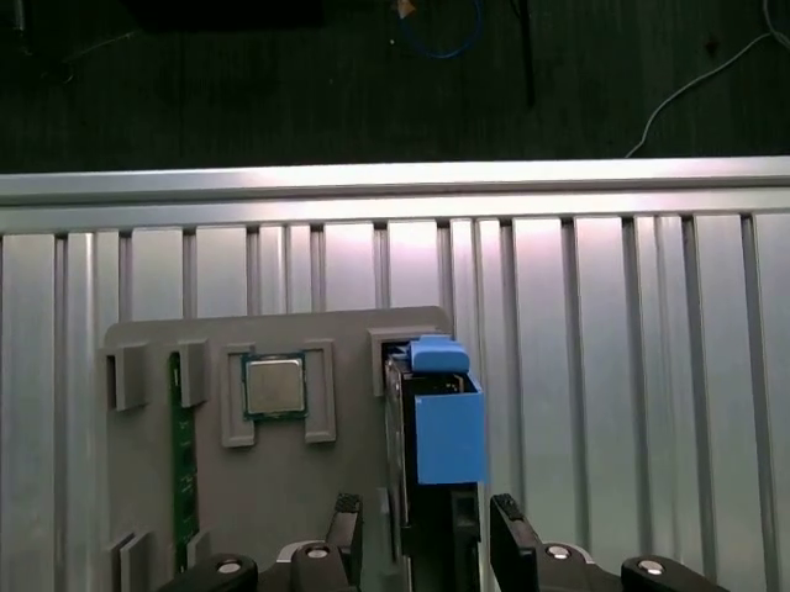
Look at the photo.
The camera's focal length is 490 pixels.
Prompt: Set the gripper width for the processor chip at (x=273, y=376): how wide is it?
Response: That'd be about 34 mm.

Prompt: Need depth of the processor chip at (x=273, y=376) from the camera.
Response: It's about 278 mm away.

